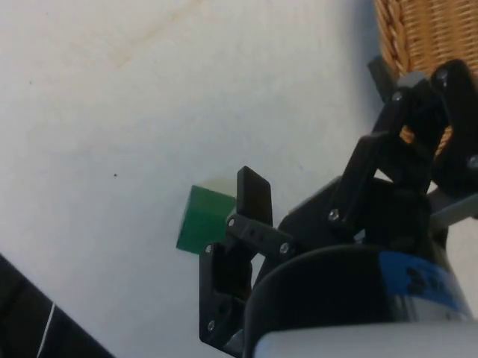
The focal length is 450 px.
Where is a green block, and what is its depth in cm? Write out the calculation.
Location: (208, 209)
Edges: (197, 253), (214, 191)
Span in pixels = √((214 − 197)² + (253 − 191)²) = 64 px
Actual span ≈ 6.6 cm
Depth = focal length × actual span / span in pixels = 450 × 6.6 / 64 = 46.4 cm
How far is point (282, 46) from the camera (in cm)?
41.2
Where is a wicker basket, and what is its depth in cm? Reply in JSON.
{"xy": [423, 33], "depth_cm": 39.7}
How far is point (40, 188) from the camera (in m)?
0.467
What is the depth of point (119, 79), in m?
0.422
